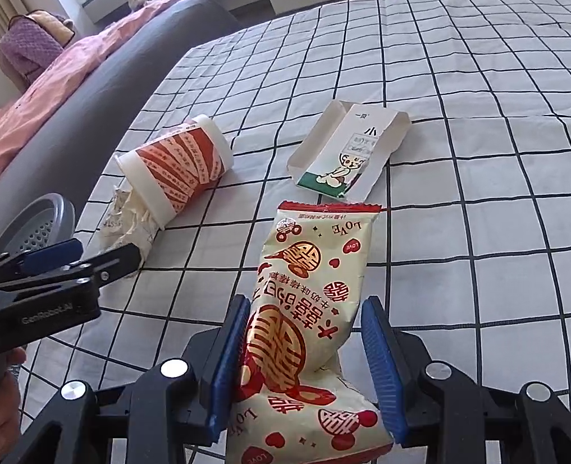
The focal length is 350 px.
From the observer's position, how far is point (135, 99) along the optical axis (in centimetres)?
72.4

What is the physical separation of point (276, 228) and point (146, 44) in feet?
2.929

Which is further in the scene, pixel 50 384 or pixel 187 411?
pixel 50 384

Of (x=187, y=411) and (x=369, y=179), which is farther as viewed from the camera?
(x=369, y=179)

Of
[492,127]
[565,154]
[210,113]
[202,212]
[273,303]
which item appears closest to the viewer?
[273,303]

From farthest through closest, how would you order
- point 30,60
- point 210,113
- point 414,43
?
point 30,60, point 210,113, point 414,43

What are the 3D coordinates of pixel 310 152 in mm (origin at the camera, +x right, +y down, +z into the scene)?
(17, -55, 235)

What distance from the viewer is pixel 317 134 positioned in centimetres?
24.0

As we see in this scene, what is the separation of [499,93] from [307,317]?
24.8 cm

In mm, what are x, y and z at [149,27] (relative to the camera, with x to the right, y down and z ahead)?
(-427, -615, 856)

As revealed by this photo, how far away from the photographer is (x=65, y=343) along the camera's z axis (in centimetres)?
24.1

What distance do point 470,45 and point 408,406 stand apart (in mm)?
362

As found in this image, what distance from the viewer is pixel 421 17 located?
361mm

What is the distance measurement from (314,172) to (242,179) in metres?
0.082

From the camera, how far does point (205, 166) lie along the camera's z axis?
0.260 m

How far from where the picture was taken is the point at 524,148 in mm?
191

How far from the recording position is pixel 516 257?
15.6 centimetres

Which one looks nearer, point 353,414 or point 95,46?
point 353,414

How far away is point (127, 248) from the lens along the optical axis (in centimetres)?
20.5

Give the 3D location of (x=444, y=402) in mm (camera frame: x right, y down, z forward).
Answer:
(34, 38, 63)

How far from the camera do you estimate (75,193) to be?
22.65 inches

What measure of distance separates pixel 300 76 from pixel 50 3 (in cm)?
274.2

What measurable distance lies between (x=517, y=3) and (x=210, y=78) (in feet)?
1.504
